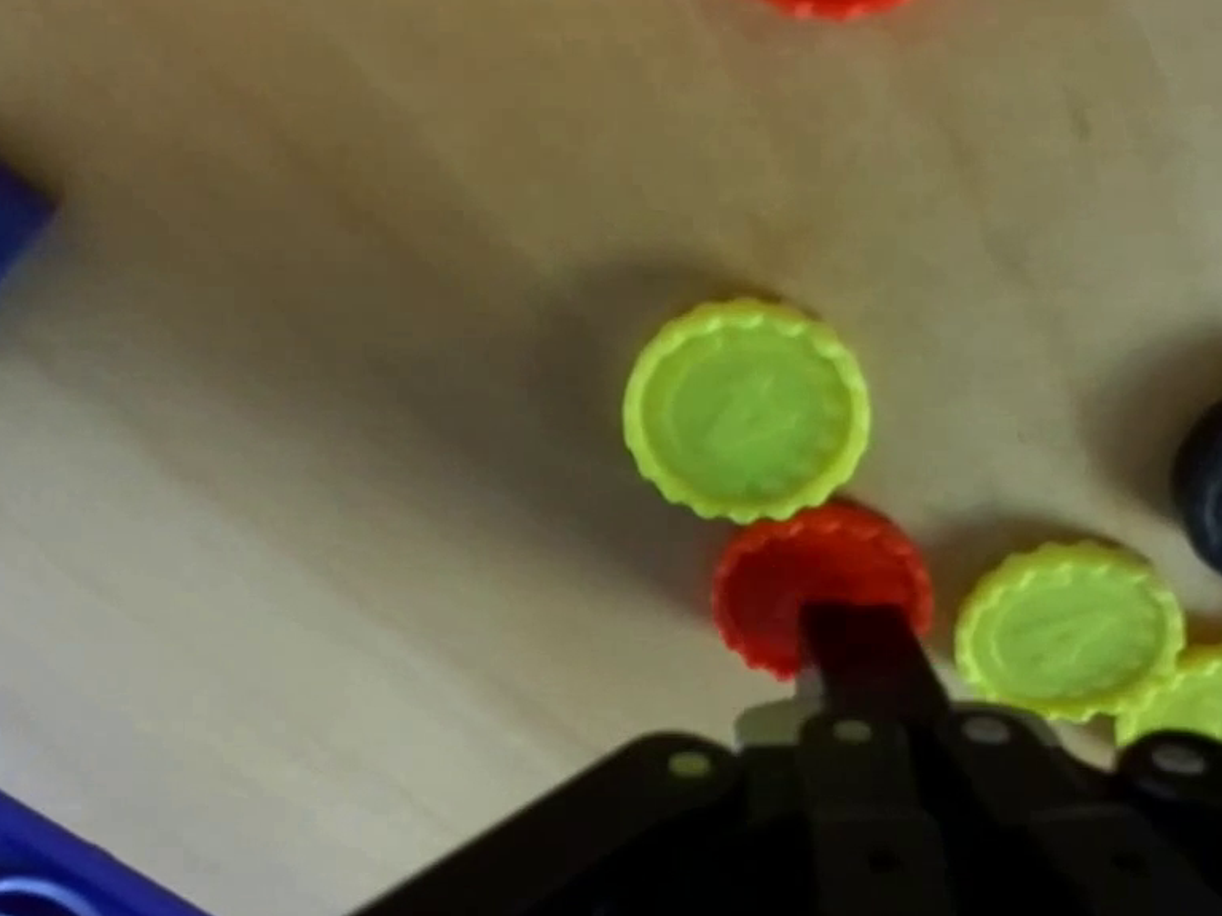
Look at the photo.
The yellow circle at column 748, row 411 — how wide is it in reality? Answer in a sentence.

That'd be about 32 mm.

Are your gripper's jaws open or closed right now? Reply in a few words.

They look closed.

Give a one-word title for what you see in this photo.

Caps

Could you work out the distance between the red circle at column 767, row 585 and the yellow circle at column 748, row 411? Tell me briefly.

approx 29 mm

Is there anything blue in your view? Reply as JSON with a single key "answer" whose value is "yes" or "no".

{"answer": "yes"}

